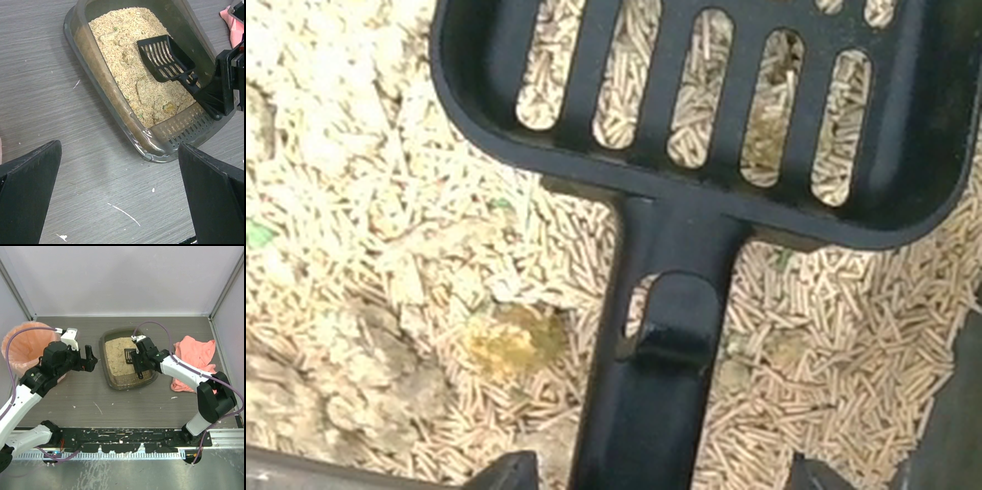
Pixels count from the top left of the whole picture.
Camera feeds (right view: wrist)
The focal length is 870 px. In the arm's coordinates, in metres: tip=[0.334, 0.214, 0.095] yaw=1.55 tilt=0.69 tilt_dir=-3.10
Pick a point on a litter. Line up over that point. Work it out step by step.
Litter: pixel (264, 229)
Where the gripper would land: (660, 472)
Gap right in the image: about -0.101 m
Gap up in the image: about 0.041 m
Image right, in the arm's axes = (cos(yaw), sin(yaw)) = (cos(1.55), sin(1.55)) = (0.021, 1.000)
Image up, in the arm's axes = (-sin(yaw), cos(yaw)) = (-1.000, 0.021)
Move = gap right * image right + gap up * image up = -0.101 * (0.021, 1.000) + 0.041 * (-1.000, 0.021) = (-0.043, -0.100) m
Target = tip + move = (0.334, 0.214) + (-0.043, -0.100) = (0.291, 0.114) m
Length of the move = sqrt((-0.043)^2 + (-0.100)^2) = 0.109 m
Already lined up (within 0.02 m)? 0.109 >= 0.02, so no
